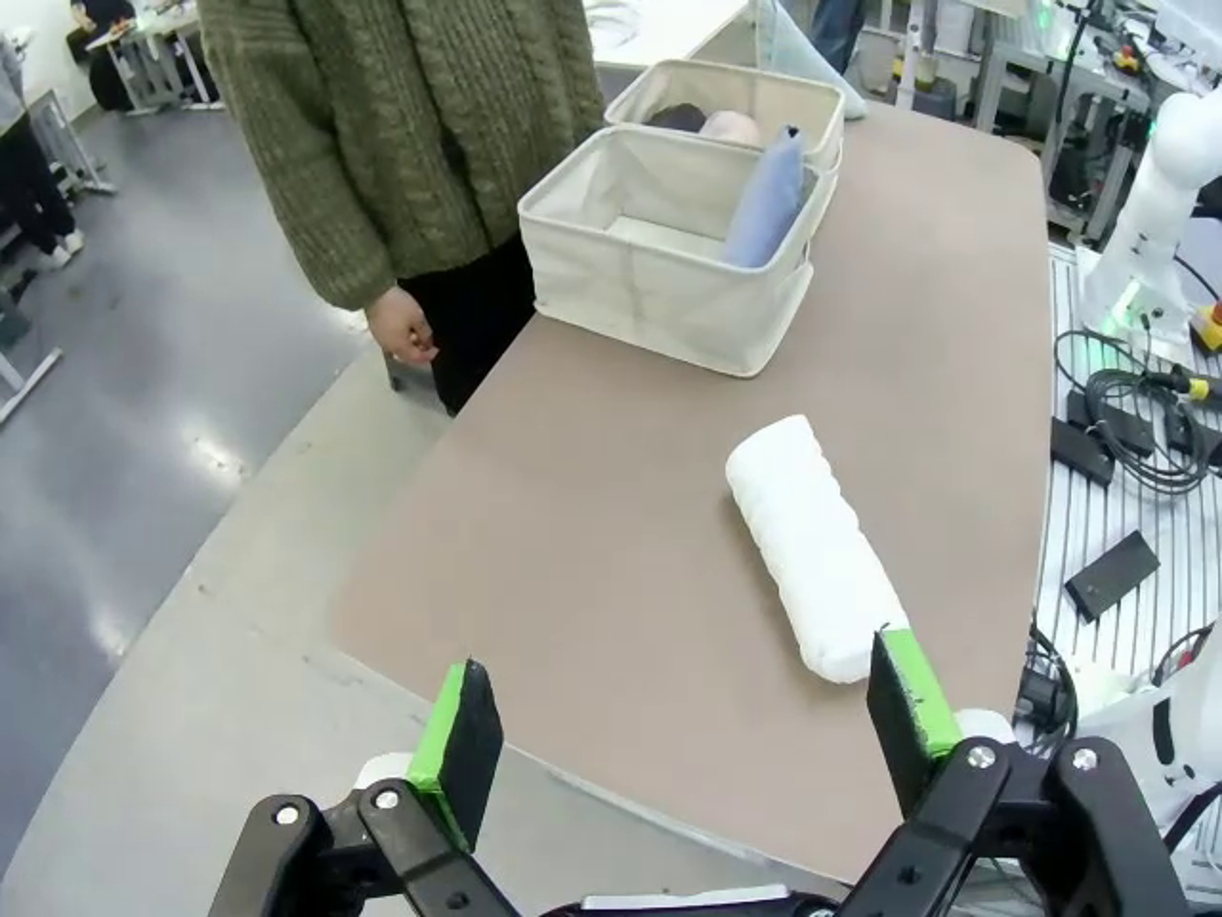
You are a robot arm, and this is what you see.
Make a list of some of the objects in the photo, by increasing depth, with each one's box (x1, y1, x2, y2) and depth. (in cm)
1. white rolled towel: [726, 416, 909, 684]; 49.3 cm
2. beige fabric storage basket: [519, 126, 836, 376]; 64.4 cm
3. light blue cloth: [722, 126, 804, 267]; 65.9 cm
4. beige fabric storage basket: [607, 61, 846, 170]; 87.4 cm
5. light blue cloth: [752, 0, 867, 120]; 94.6 cm

